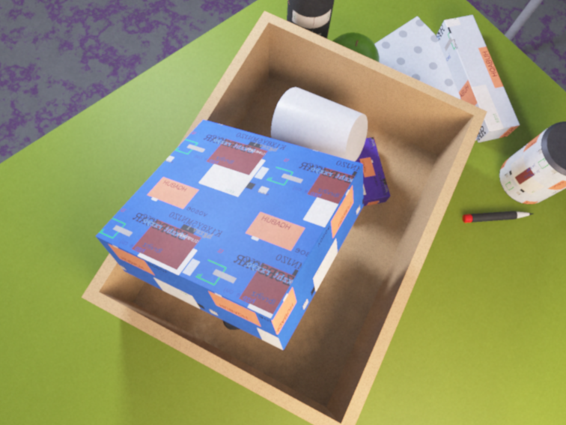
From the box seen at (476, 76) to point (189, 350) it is 537 mm.
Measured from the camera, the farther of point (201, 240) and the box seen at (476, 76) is the box seen at (476, 76).
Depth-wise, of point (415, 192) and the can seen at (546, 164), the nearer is the can seen at (546, 164).
